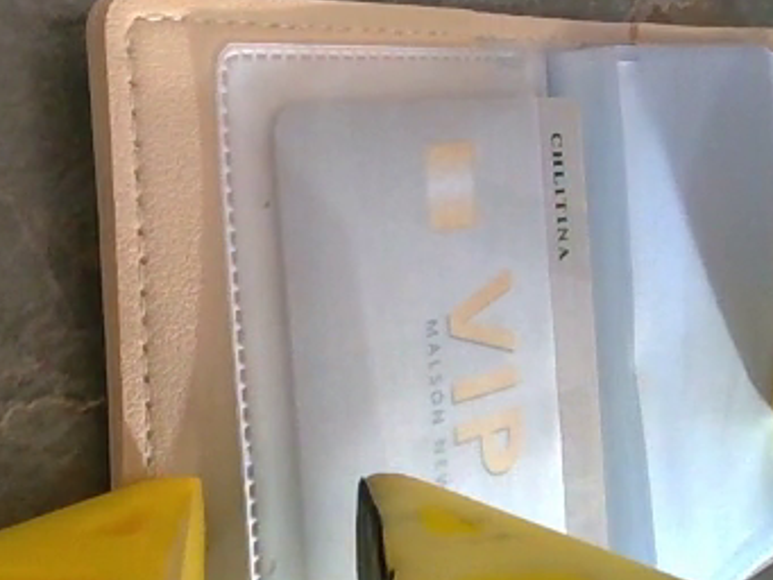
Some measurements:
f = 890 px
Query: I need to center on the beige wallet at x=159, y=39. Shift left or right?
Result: Left.
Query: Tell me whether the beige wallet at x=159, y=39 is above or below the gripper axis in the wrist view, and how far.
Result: Up: 4.7 centimeters.
